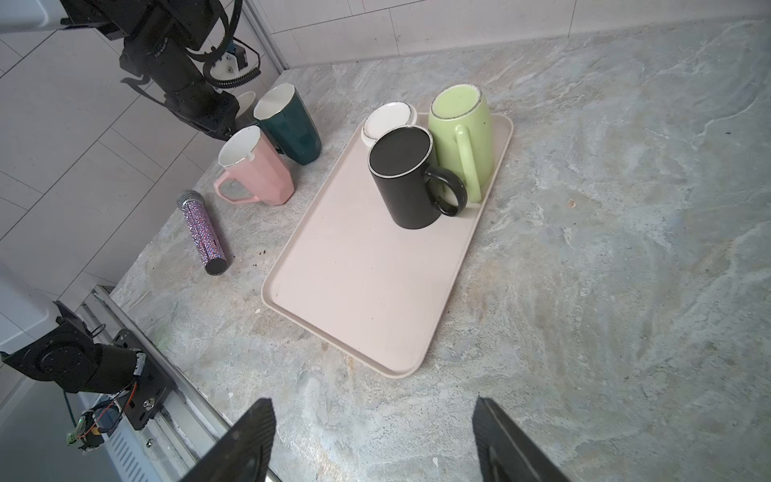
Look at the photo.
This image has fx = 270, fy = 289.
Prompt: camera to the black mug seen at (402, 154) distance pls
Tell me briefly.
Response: I'd estimate 31.3 centimetres.

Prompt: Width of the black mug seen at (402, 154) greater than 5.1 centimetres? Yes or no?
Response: yes

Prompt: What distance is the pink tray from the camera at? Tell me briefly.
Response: The depth is 37.3 centimetres.

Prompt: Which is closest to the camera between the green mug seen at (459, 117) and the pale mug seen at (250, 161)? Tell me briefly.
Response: the green mug

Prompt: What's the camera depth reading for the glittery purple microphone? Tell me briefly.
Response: 56.3 centimetres.

